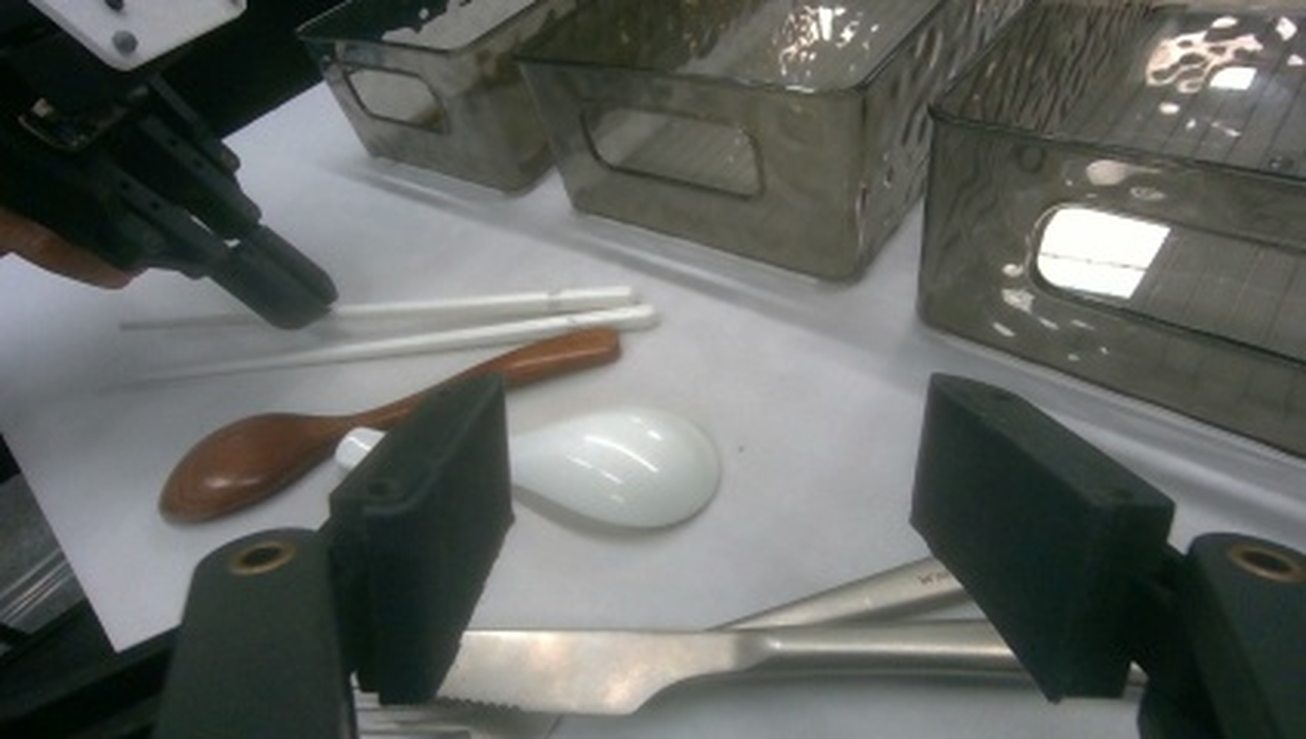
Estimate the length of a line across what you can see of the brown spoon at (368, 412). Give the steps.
Actual size ≈ 16.1 cm
Edge pixels: (161, 495), (570, 332)
Apparent size = √((570 − 161)² + (495 − 332)²) = 440 px
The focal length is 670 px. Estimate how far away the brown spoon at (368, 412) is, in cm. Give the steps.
Depth = focal length × actual size ÷ apparent size = 670 × 16.1 ÷ 440 = 24.5 cm
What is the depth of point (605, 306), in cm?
27.3
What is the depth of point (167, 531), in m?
0.244
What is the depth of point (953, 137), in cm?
17.2
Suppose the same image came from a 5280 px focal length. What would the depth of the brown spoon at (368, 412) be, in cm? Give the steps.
Depth = focal length × actual size ÷ apparent size = 5280 × 16.1 ÷ 440 = 193.2 cm
